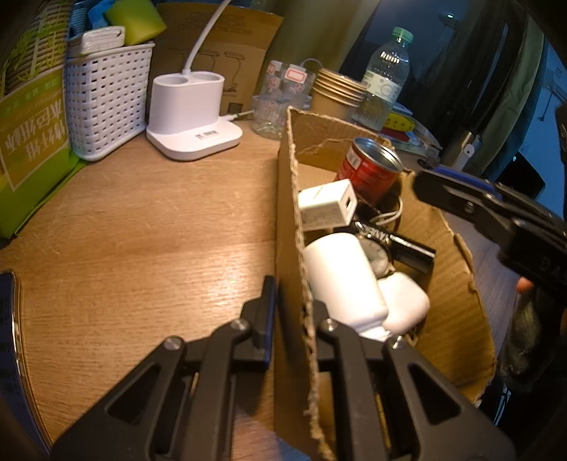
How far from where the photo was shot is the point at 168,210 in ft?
0.510

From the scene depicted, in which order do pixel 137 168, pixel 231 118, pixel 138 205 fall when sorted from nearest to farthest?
pixel 138 205
pixel 137 168
pixel 231 118

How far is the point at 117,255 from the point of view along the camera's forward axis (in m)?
0.117

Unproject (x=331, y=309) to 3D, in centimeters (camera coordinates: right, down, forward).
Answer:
(2.6, 4.1, 10.3)

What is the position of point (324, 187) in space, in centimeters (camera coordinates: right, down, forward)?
(3.2, -3.0, 15.6)

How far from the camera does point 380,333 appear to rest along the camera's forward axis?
9.5cm

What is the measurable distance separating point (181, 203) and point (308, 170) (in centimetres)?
14.3

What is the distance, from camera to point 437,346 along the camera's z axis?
10.7cm

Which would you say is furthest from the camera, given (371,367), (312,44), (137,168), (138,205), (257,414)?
(312,44)

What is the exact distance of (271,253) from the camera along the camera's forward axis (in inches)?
6.28

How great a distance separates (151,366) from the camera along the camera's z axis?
0.052 metres

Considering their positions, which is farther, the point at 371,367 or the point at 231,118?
the point at 231,118

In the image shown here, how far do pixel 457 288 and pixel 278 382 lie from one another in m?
0.131

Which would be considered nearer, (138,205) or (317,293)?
(317,293)

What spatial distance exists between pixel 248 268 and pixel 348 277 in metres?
0.069

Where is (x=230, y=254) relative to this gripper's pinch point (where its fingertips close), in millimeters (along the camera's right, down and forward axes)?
(-35, -17, 18)

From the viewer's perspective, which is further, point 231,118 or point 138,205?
point 231,118

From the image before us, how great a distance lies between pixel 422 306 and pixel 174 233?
18.4cm

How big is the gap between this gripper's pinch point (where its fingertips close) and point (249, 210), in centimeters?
7.5

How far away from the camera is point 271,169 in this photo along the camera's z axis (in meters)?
0.231

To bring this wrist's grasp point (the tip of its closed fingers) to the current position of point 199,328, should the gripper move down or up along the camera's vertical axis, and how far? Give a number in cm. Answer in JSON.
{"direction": "down", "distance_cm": 2.3}

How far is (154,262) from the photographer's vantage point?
0.125m

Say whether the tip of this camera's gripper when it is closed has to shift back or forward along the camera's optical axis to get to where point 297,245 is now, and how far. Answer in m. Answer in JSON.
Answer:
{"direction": "back", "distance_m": 0.040}

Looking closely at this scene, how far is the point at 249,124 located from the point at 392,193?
8.73 inches

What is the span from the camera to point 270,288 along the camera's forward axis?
0.353 ft

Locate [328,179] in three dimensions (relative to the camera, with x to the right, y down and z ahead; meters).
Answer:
(0.054, -0.056, 0.240)

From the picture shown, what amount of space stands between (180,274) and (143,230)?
0.154ft
